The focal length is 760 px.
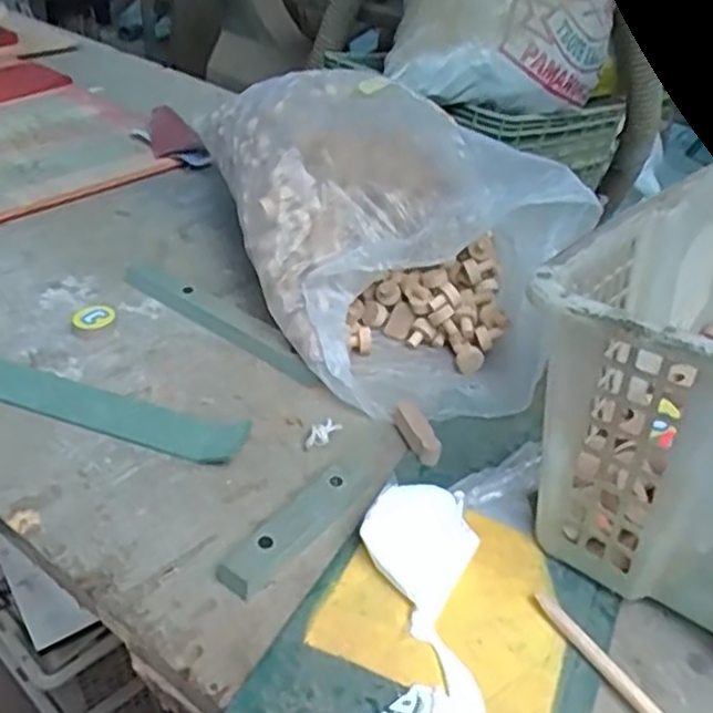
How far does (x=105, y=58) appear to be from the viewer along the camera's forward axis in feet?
3.589

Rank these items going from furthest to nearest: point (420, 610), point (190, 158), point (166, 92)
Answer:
point (166, 92)
point (190, 158)
point (420, 610)

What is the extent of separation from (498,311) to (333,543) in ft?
0.777

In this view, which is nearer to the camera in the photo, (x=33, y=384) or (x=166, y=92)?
(x=33, y=384)

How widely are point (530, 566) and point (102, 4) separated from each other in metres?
1.775

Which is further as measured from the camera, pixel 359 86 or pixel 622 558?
pixel 359 86

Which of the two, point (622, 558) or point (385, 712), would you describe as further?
point (622, 558)

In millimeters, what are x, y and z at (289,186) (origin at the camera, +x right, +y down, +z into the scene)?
(-48, -123, 554)

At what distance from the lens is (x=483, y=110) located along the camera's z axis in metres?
1.216

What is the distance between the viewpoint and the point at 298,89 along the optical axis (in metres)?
0.625

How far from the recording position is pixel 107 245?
669mm

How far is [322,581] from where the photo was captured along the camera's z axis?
40.3 cm

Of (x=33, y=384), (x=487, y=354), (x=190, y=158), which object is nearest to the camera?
(x=33, y=384)

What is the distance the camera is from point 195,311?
58.5 cm

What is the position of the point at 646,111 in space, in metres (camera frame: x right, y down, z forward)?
(0.582, -0.493, 1.537)

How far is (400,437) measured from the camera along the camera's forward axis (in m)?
0.503

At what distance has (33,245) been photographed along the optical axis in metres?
0.664

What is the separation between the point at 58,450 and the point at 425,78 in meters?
0.902

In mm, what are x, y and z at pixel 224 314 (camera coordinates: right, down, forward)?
(-101, -32, 584)

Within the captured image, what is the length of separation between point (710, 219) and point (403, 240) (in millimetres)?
202

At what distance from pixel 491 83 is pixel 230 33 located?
1119 mm

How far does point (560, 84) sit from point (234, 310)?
0.869 m

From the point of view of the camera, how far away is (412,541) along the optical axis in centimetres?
40.9
